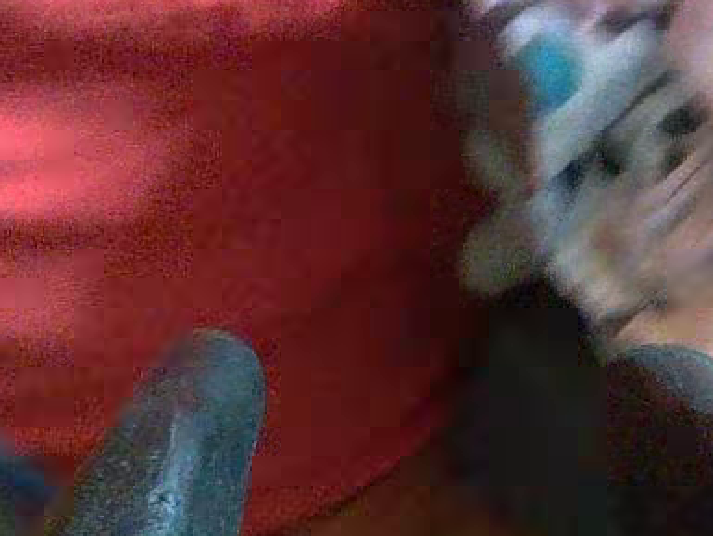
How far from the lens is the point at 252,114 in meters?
0.278

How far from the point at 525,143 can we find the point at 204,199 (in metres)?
0.125

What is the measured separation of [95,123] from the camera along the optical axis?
0.239 meters

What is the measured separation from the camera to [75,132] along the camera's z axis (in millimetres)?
237

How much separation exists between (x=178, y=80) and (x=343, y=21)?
64 millimetres

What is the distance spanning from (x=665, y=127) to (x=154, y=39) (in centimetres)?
16.6

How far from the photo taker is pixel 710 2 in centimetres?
24.1

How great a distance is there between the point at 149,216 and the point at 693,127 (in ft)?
0.640

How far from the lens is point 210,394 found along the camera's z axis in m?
0.082

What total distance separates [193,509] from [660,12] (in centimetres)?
24.1

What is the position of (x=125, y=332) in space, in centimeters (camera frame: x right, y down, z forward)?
(-10.0, 2.8, 32.3)

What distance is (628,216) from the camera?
275 mm

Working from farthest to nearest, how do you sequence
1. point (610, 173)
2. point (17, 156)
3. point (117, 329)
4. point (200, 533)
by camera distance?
1. point (117, 329)
2. point (610, 173)
3. point (17, 156)
4. point (200, 533)

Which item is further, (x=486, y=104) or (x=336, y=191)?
(x=336, y=191)

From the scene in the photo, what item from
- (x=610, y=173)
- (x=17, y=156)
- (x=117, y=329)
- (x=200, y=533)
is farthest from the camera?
(x=117, y=329)

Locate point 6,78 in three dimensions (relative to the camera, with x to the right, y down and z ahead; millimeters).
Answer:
(-94, -50, 208)

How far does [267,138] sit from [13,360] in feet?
0.438

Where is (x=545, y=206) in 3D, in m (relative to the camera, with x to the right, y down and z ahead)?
(0.072, -0.023, 0.288)

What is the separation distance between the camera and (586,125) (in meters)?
0.257

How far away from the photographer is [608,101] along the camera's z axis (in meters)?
0.254

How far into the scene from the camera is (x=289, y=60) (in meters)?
0.269

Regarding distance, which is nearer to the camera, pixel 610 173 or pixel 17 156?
pixel 17 156
